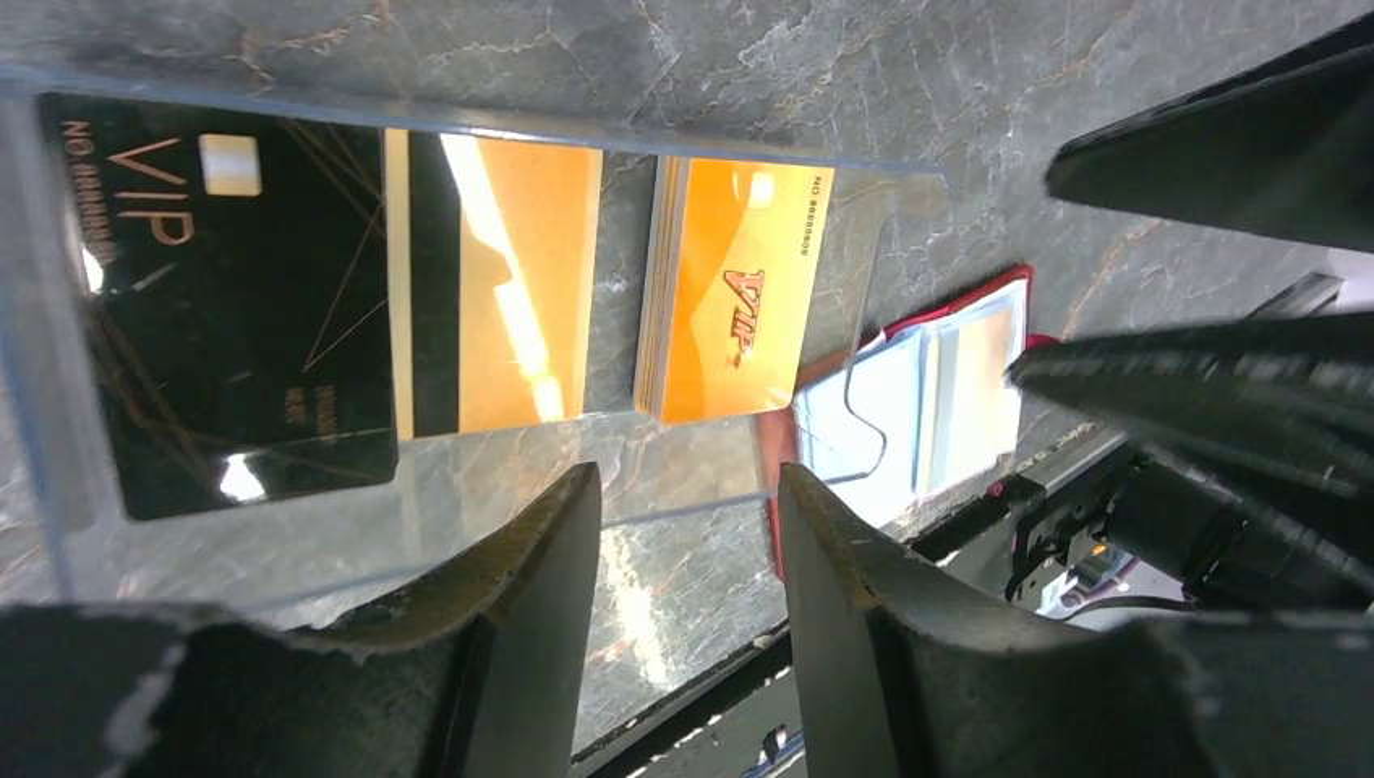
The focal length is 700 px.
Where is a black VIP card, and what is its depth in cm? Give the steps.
Pixel: (226, 218)
Endpoints: (208, 109), (270, 498)
Span in the image = sqrt((270 - 208)**2 + (498 - 109)**2) = 394 px
Real span ~ 8.5 cm
Depth = focal length * real span / span in the image = 700 * 8.5 / 394 = 15.1 cm
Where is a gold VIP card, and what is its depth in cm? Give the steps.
Pixel: (736, 227)
Endpoints: (720, 416), (746, 163)
Span in the image = sqrt((746 - 720)**2 + (416 - 163)**2) = 254 px
Real span ~ 8.2 cm
Depth = focal length * real span / span in the image = 700 * 8.2 / 254 = 22.6 cm
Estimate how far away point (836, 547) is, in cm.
9.7
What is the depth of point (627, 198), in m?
0.21
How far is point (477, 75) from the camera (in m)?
0.18
